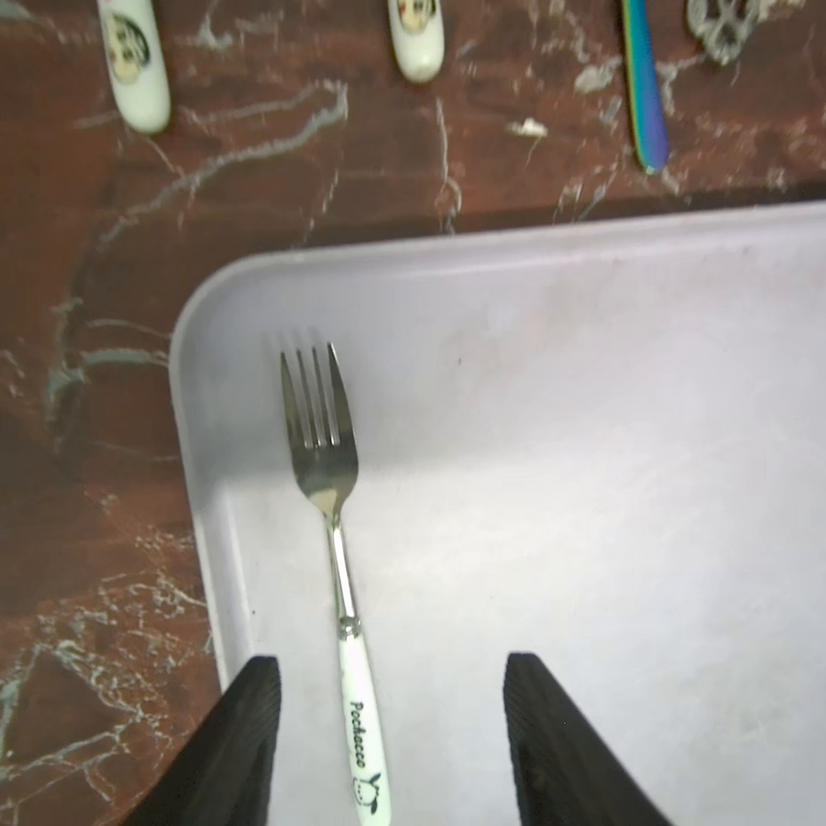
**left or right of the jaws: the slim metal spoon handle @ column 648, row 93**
right

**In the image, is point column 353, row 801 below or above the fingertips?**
Below.

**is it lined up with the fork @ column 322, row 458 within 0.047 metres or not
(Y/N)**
Y.

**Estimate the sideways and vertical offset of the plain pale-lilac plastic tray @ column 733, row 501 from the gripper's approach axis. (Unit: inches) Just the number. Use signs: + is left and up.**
-5.4, -1.0

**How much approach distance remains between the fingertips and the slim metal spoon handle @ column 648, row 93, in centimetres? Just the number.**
12.7

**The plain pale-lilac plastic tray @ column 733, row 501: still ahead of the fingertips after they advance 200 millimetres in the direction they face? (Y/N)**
N.

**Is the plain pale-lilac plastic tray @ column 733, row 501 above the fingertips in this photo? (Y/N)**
Y.

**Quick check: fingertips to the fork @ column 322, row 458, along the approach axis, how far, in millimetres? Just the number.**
78

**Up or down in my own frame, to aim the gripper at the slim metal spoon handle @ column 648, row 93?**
up

